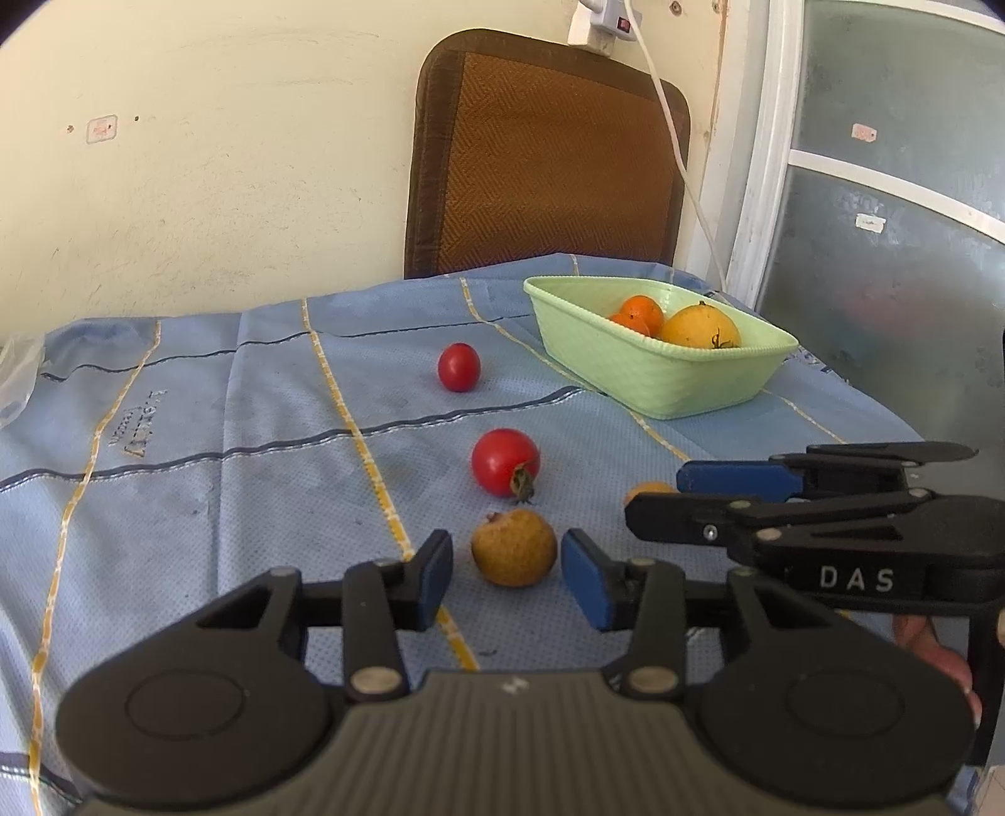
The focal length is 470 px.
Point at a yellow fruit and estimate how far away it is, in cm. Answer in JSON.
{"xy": [696, 327], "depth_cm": 30.8}
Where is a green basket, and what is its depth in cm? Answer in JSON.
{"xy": [664, 381], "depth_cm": 25.9}
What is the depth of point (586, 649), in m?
0.14
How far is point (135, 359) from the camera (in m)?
0.29
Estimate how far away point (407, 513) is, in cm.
18.8
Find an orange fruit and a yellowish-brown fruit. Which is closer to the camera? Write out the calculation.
Orange fruit: at (644, 307), depth ≈ 38.7 cm
Yellowish-brown fruit: at (514, 548), depth ≈ 14.7 cm
Compare the depths: 14.7 < 38.7
Closer: yellowish-brown fruit
